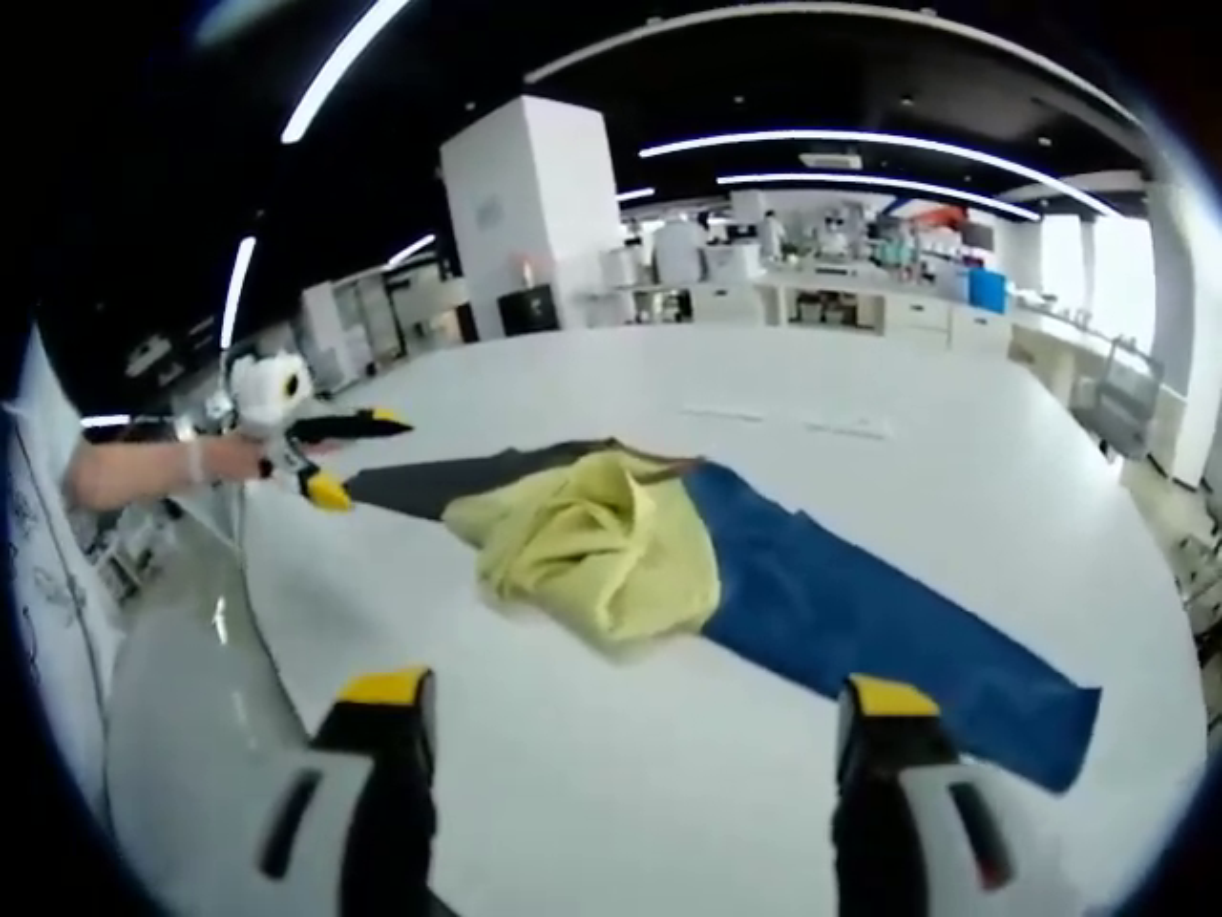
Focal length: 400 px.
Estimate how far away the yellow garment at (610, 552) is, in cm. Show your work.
Real span ~ 18.7 cm
Opposite edges: (490, 594), (702, 522)
Apparent span = sqrt((702 - 490)**2 + (594 - 522)**2) = 224 px
Depth = focal length * real span / apparent span = 400 * 18.7 / 224 = 33.4 cm
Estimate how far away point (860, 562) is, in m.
0.274
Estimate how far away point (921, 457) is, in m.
0.377
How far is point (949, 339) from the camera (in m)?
1.605
